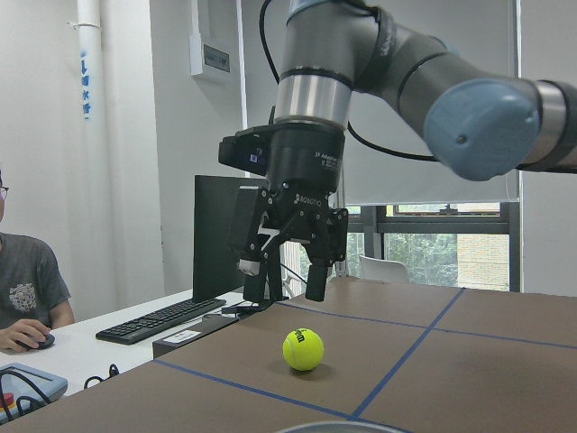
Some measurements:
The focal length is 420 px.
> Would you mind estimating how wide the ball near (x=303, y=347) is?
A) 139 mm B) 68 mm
B)
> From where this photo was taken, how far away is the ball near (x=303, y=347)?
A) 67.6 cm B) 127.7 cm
A)
